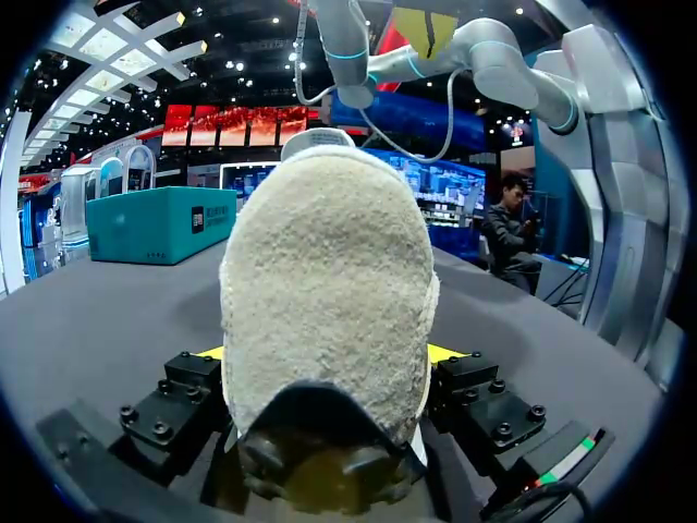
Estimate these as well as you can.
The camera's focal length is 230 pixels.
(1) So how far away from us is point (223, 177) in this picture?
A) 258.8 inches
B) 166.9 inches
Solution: B)
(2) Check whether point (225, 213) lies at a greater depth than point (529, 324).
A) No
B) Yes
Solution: B)
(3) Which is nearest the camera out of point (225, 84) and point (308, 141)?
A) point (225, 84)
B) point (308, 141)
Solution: B)
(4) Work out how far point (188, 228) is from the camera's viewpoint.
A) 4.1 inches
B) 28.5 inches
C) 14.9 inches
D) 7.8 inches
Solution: C)
